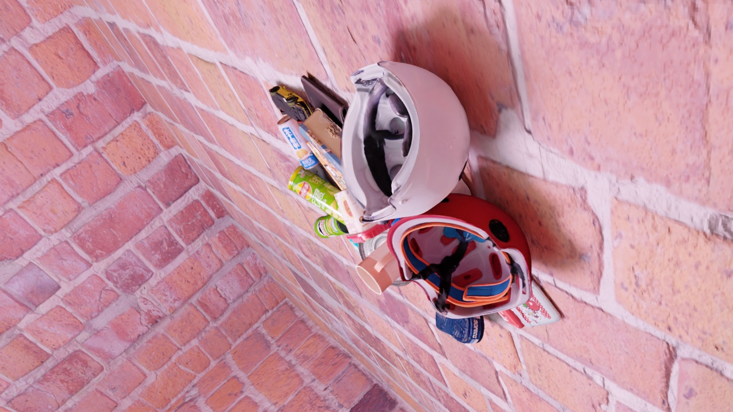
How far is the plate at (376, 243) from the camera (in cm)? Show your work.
Endpoints: (379, 234), (401, 286)
Actual size ≈ 14.3 cm
Size in pixels = √((401 − 379)² + (286 − 234)²) = 56 px
Focal length ≈ 530 px
Distance from the camera = focal length × actual size ÷ size in pixels = 530 × 14.3 ÷ 56 = 135.3 cm
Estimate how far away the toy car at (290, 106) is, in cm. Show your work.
Endpoints: (268, 90), (310, 115)
Actual size ≈ 10.9 cm
Size in pixels = √((310 − 268)² + (115 − 90)²) = 49 px
Distance from the camera = focal length × actual size ÷ size in pixels = 530 × 10.9 ÷ 49 = 117.9 cm
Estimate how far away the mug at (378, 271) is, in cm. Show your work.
Endpoints: (364, 283), (395, 257)
Actual size ≈ 8.8 cm
Size in pixels = √((395 − 364)² + (283 − 257)²) = 40 px
Distance from the camera = focal length × actual size ÷ size in pixels = 530 × 8.8 ÷ 40 = 116.6 cm
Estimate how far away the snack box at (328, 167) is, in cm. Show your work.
Endpoints: (311, 141), (345, 188)
Actual size ≈ 14.0 cm
Size in pixels = √((345 − 311)² + (188 − 141)²) = 58 px
Distance from the camera = focal length × actual size ÷ size in pixels = 530 × 14.0 ÷ 58 = 127.9 cm
